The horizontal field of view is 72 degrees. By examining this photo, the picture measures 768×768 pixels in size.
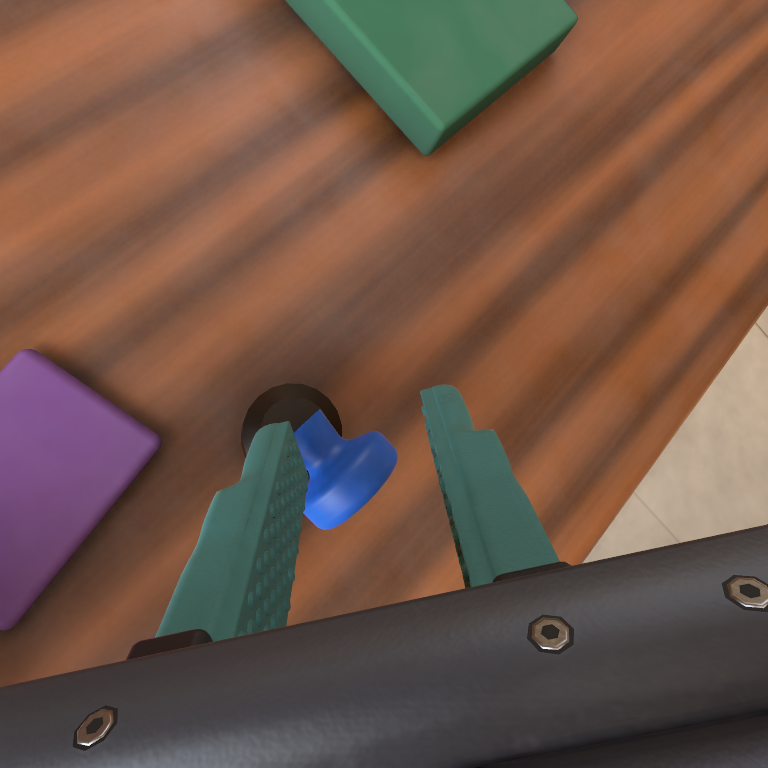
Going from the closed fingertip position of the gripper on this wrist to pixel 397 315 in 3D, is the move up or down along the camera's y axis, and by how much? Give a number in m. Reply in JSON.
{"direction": "up", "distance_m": 0.046}

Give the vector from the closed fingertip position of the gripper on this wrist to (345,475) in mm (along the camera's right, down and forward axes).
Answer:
(-5, 13, 3)

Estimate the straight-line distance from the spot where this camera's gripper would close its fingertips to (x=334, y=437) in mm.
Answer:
19

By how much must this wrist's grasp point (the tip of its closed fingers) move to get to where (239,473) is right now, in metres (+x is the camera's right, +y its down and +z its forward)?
(-0.051, 0.021, 0.057)

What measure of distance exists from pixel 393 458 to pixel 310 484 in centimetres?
2.8

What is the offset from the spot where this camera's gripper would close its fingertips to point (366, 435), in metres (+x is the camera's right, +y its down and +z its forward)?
(0.001, 0.002, 0.018)

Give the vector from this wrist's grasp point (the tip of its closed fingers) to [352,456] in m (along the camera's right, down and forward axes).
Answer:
(-0.003, 0.007, 0.008)

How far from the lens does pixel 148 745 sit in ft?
0.177

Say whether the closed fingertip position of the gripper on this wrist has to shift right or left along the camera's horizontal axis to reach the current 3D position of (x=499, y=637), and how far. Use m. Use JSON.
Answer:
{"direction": "right", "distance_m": 0.019}

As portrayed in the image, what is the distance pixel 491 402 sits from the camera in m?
0.244

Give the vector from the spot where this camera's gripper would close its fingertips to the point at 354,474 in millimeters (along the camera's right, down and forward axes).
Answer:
(-3, 12, 4)

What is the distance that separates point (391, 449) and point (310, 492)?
0.094 feet

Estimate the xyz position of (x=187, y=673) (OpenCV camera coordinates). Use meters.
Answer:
(-0.023, 0.034, 0.061)

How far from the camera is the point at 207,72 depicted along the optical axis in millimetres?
231

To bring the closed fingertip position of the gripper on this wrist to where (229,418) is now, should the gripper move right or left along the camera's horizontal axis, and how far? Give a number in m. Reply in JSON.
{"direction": "left", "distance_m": 0.056}

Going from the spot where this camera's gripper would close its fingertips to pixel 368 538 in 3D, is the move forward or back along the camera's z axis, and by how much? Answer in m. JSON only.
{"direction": "forward", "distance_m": 0.067}

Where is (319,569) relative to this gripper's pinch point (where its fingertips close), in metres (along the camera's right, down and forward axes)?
(-0.020, 0.060, 0.059)

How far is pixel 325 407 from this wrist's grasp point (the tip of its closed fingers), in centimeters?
4.1

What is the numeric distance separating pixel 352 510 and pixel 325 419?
31 mm

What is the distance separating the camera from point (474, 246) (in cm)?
25.5
